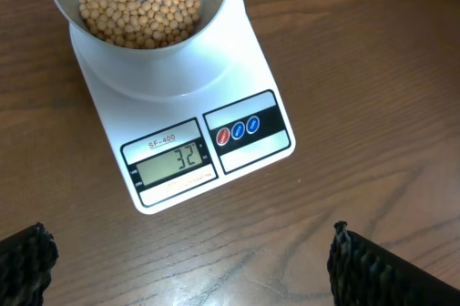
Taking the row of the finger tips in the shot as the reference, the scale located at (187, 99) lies above it.
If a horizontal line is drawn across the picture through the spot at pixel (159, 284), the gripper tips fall above it.
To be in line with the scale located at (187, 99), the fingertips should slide 0.006 m left.
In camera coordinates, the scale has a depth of 0.248 m.
